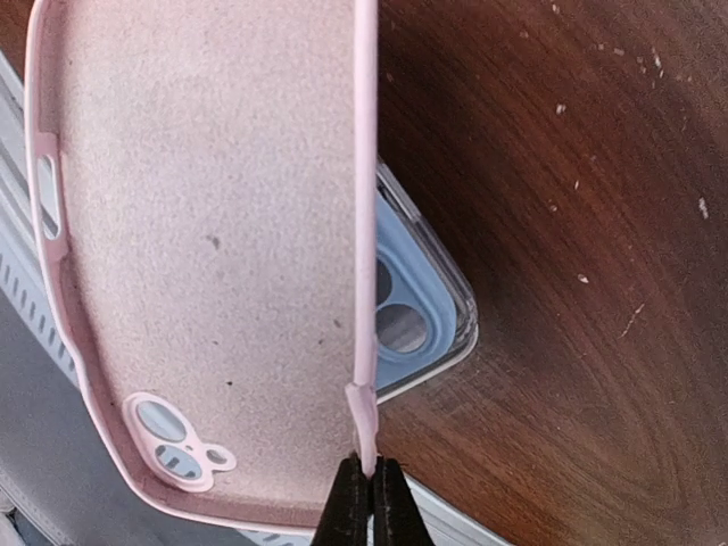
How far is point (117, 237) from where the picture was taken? approximately 73 mm
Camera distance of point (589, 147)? approximately 118 mm
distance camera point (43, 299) approximately 175 mm
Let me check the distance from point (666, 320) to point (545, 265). approximately 66 mm
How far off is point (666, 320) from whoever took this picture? approximately 131 mm
